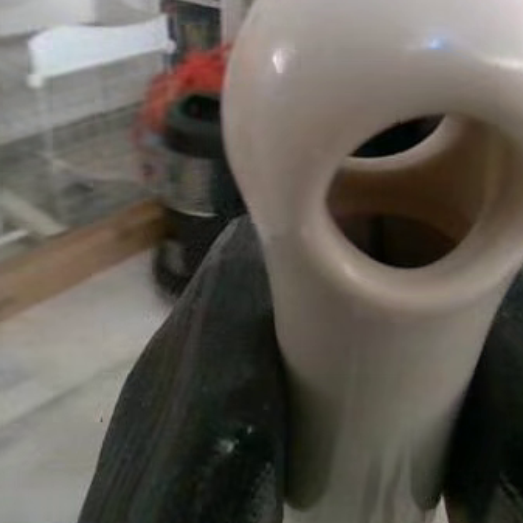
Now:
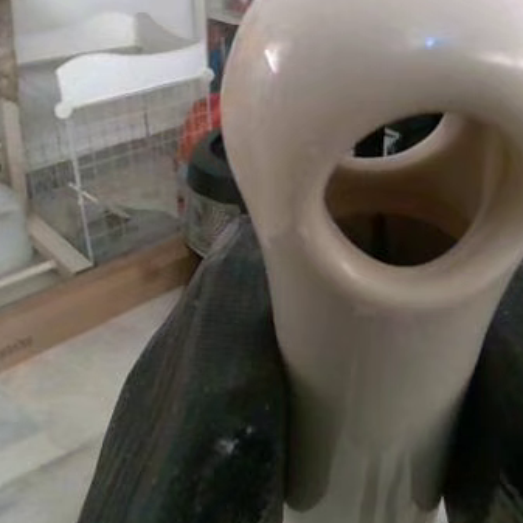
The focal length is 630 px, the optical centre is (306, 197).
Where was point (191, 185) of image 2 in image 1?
[167, 144]
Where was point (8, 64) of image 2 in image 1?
out of view
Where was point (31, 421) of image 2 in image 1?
[23, 368]
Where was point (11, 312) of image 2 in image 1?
out of view
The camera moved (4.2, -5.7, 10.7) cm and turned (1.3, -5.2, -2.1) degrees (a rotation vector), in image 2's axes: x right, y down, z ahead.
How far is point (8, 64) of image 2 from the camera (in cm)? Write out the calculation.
Match in image 1: out of view, so can't triangulate
Depth by eye: about 124.4 cm
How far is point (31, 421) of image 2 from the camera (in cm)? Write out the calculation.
Match in image 1: (23, 368)
Lens distortion: small
With the camera's turn undone = (23, 368) rotated by (-1.3, 5.2, 2.1) degrees = (82, 368)
Disparity in y = 368 - 421 = -53 px
Pixels from centre = 368 - 197 = 171 px
Depth = (focal length * move down - pixels from centre * move ahead) / disparity = (630 * (-5.7) - 171 * 10.7) / (-53) = (-3591 - 1829.7) / (-53) = -5420.7 / (-53) = 102.3 cm
